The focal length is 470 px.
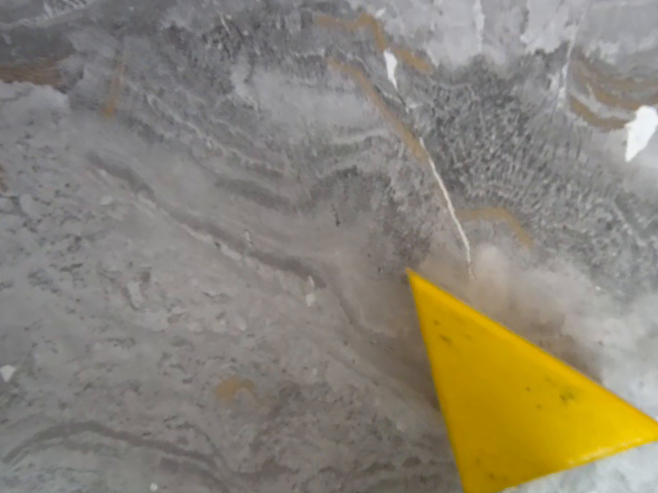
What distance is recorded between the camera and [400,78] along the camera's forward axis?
0.353 feet

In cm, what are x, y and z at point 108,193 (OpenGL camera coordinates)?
(-4.7, 1.1, -11.6)

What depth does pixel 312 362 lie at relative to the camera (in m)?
0.111

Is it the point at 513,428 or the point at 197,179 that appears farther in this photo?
the point at 197,179

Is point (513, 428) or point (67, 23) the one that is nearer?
point (513, 428)

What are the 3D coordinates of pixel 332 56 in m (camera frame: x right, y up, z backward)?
(0.002, 0.040, -0.109)

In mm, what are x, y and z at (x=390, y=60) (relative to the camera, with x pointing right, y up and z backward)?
(15, 39, -108)

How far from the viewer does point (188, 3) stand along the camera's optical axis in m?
0.113

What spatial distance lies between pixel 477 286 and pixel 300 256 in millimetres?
42

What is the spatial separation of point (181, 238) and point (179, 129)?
0.023m

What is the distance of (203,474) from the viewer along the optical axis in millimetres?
114

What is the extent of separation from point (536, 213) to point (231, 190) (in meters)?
0.070

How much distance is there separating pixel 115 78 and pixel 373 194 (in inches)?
2.39

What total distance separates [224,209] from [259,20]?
0.131ft

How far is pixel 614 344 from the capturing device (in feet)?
0.332

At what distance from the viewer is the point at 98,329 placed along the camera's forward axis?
0.117 metres

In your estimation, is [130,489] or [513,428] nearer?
[513,428]

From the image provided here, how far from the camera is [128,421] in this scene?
0.382 feet

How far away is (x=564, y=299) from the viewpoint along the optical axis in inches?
4.04

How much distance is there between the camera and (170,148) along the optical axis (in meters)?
0.114
